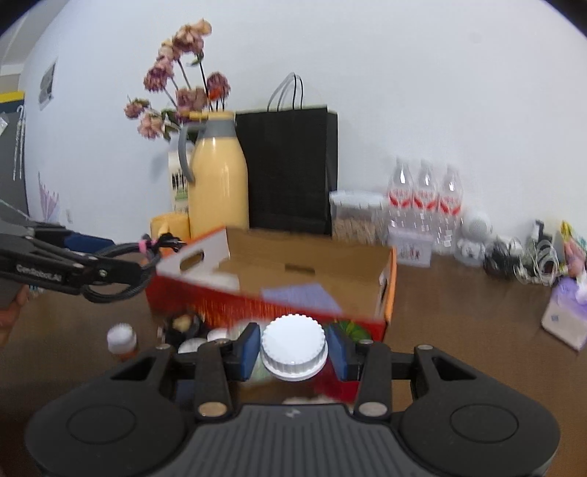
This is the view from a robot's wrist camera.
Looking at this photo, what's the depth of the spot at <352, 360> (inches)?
About 3.6 inches from the camera.

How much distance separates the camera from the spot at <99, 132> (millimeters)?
953 millimeters or so.

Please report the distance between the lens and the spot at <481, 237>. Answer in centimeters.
It's roughly 54.3 centimeters from the lens.

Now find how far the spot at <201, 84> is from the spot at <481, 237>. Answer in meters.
Looks like 0.932 meters.

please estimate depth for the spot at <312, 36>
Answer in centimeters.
Depth: 55.4 centimeters.

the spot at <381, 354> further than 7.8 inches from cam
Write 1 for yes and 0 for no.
0

